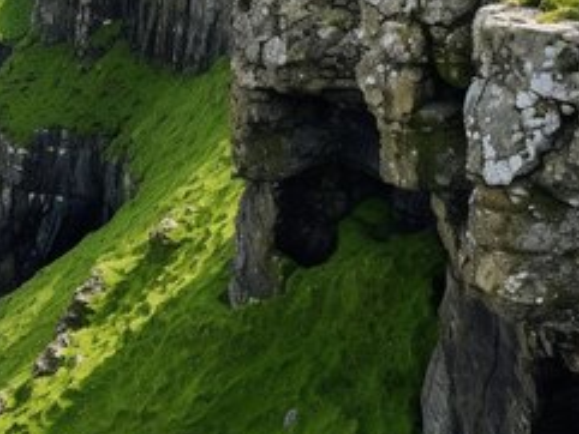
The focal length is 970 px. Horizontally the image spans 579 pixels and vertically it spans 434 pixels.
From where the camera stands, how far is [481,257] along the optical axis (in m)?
22.0

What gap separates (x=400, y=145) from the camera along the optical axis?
25.9m

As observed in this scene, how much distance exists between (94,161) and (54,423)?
43289mm

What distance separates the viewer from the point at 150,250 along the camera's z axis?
45.9 meters

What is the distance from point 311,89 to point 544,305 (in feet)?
40.5

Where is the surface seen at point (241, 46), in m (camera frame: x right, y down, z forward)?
(-1.64, -5.71, 32.47)

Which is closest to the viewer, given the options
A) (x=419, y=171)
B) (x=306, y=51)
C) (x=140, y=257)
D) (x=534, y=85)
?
(x=534, y=85)

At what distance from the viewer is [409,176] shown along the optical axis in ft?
85.1

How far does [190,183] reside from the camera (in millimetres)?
53062

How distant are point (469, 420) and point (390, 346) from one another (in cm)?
575

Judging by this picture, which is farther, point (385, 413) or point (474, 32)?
point (385, 413)

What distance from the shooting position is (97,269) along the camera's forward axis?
46.0 metres

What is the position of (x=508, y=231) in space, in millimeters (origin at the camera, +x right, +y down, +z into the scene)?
(4473, 293, 21458)

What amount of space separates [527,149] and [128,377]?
2058 cm

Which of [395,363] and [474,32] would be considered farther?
[395,363]

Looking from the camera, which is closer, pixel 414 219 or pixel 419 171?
pixel 419 171

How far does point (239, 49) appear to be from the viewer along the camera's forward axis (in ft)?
107

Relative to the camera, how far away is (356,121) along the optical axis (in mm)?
33855

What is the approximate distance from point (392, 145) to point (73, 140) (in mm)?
55019

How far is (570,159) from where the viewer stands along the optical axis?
20.8 metres

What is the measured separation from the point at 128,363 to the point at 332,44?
1535cm

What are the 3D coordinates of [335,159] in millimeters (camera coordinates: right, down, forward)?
(1521, -2044, 34957)

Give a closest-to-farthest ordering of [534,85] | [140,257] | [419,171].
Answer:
1. [534,85]
2. [419,171]
3. [140,257]
